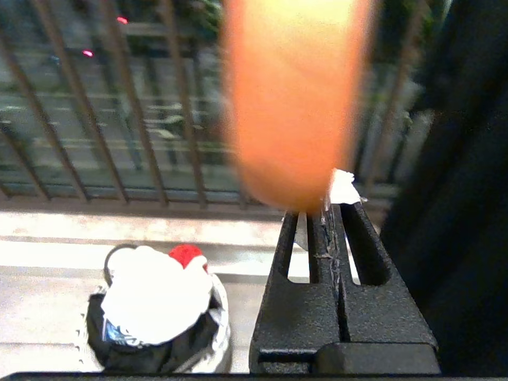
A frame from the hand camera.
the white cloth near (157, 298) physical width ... 24.2 cm
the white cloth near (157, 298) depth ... 78.6 cm
